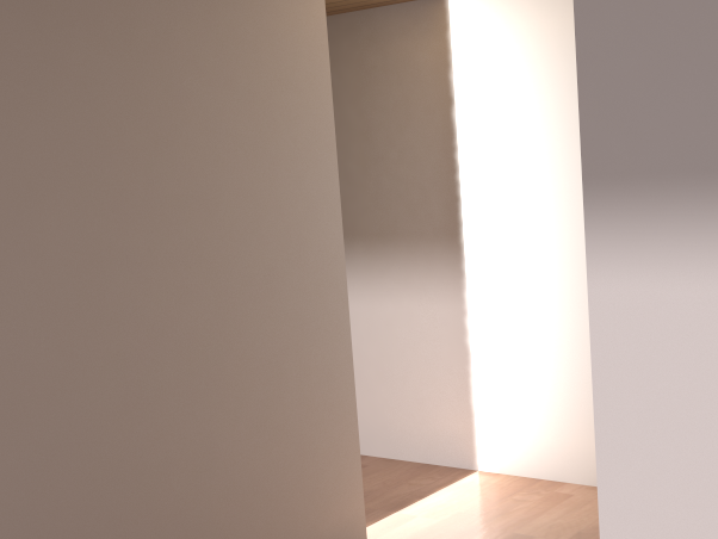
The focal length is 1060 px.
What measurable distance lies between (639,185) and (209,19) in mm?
2591

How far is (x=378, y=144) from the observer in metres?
6.27

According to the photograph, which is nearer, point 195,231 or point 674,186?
point 674,186

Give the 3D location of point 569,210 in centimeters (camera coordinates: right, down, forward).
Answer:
(111, -31, 551)

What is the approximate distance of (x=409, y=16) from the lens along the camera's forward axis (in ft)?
19.7

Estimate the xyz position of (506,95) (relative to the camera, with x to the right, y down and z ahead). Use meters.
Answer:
(0.79, -0.93, 5.67)

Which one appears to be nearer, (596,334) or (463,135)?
(596,334)

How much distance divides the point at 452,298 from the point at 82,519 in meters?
2.79

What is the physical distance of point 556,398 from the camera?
570 centimetres

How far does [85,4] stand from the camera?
12.6ft

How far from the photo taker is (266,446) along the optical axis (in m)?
4.55

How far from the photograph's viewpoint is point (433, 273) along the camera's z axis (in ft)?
20.1

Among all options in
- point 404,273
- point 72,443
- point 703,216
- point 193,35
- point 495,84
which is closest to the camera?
point 703,216

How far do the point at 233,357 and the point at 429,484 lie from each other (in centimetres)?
196

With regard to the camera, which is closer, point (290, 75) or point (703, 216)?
point (703, 216)

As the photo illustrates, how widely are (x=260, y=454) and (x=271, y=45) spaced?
1739 millimetres

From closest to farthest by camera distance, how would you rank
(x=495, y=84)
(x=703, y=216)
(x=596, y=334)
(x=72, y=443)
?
(x=703, y=216)
(x=596, y=334)
(x=72, y=443)
(x=495, y=84)

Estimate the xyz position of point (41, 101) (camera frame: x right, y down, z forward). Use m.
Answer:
(-1.08, -0.57, 3.71)

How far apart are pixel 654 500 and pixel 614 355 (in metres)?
0.32

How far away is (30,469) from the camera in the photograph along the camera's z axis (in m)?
3.68

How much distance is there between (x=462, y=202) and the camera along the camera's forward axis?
5.94m

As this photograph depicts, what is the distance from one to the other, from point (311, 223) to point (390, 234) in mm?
1578

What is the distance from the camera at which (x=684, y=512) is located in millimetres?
2154
